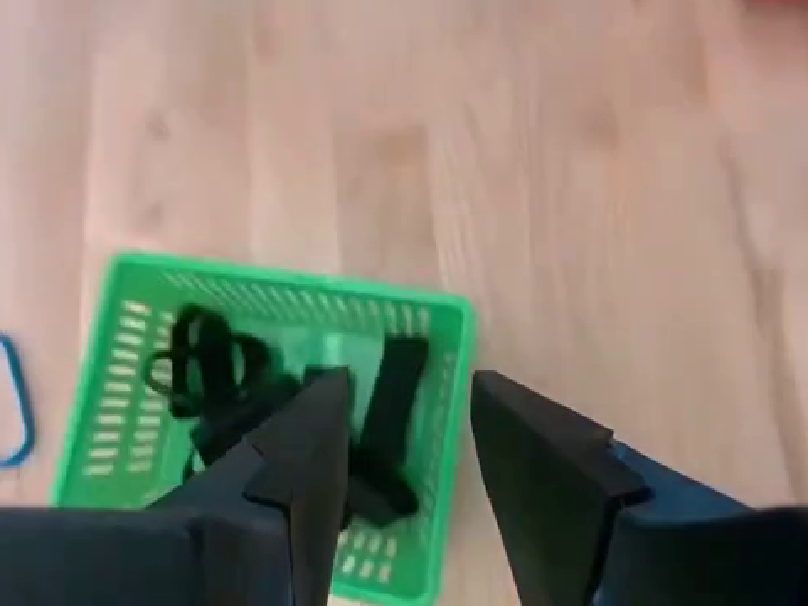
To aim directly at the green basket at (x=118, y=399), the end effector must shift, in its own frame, down.
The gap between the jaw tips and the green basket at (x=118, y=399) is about 6.6 in.
